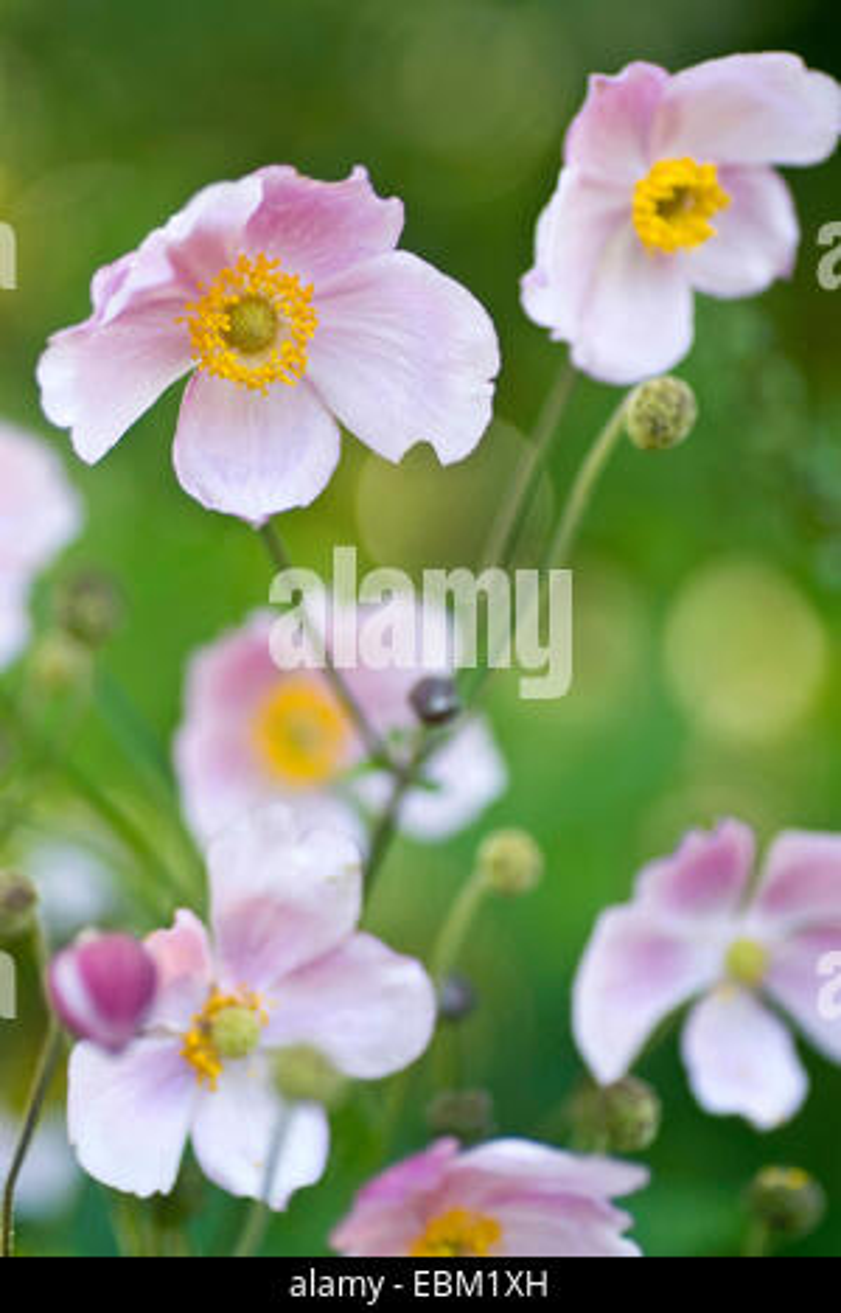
Taking the drooping bud at x=102, y=988 as the closer one, how much farther is the white and pink petal at x=744, y=1059 (centimetres)?
13.8 centimetres.
please estimate depth for the yellow stamen ring at x=253, y=324
(in centimetres)
41.1 centimetres.
The open anemone bloom at x=276, y=340 is how far from the camera (centimetres)?
41.9 centimetres.
Let me know the depth of the green flower bud at x=615, y=1118. (in centimetres)
42.4 centimetres.
Q: distance between the yellow stamen ring at x=253, y=324 and the drooping bud at x=102, y=988 (centimetres)?
12.0 centimetres.
